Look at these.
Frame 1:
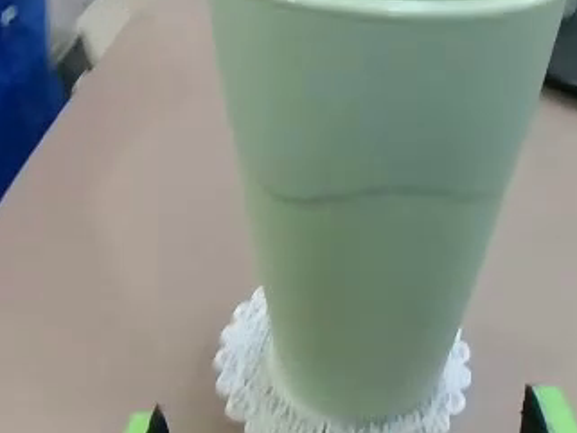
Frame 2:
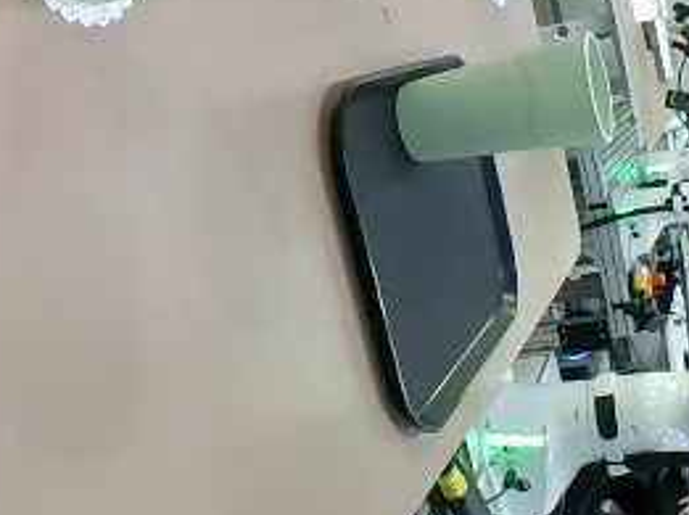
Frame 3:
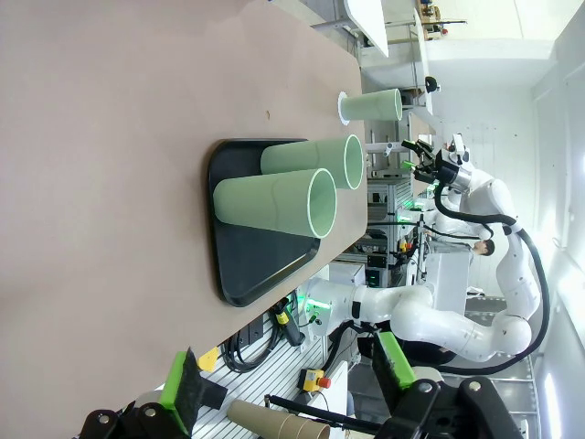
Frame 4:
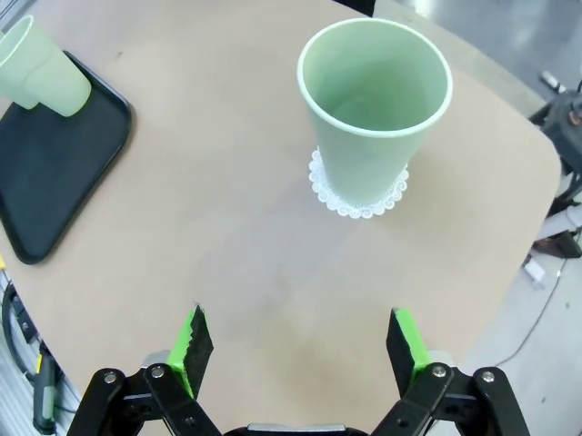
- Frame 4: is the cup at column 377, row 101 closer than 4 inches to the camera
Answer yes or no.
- No.
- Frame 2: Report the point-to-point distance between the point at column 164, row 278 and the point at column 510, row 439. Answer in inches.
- Around 32.9 inches.
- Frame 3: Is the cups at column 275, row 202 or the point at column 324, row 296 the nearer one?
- the cups at column 275, row 202
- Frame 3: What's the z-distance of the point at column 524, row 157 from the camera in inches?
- I'd estimate 159.7 inches.
